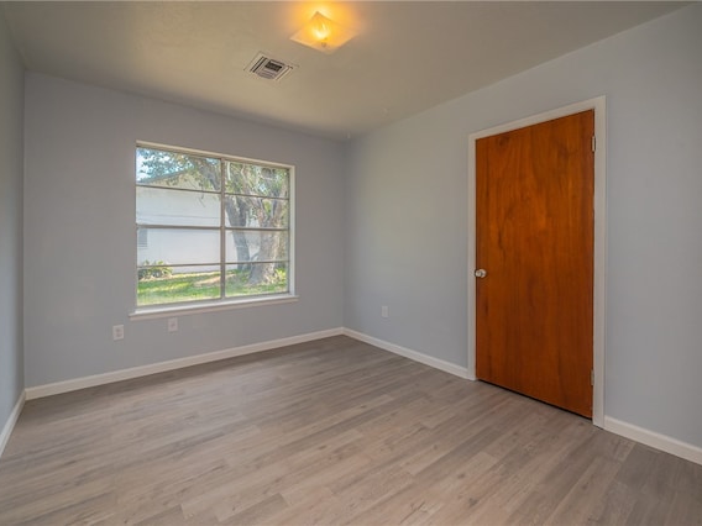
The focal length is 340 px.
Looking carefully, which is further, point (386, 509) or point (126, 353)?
point (126, 353)

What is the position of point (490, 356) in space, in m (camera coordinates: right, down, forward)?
(1.17, 0.79, 2.94)

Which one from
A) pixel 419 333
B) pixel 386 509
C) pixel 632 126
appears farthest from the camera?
pixel 419 333

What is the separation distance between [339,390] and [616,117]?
8.86 feet

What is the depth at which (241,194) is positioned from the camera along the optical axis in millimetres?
3760

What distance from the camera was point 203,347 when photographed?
3412 mm

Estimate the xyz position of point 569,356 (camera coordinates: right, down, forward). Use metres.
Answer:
(1.53, 0.65, 2.45)

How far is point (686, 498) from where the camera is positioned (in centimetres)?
167

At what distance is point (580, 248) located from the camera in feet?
7.75

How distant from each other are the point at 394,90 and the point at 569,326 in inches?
90.2

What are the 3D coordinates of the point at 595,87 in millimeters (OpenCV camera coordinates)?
(1596, -1154, 2295)

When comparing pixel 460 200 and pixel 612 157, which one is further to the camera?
pixel 460 200

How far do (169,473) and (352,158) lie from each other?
367 centimetres

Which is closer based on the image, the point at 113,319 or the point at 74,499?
the point at 74,499

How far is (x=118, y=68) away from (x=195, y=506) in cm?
293

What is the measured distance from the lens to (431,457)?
1944 millimetres

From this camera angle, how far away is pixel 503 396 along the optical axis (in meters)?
2.73

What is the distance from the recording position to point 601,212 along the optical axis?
2256 millimetres

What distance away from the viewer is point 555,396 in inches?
99.7

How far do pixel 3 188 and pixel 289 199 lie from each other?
255cm

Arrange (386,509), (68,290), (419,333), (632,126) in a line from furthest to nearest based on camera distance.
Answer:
(419,333)
(68,290)
(632,126)
(386,509)

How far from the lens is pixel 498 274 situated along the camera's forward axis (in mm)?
2846

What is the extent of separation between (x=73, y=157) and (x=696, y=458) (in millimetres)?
4628
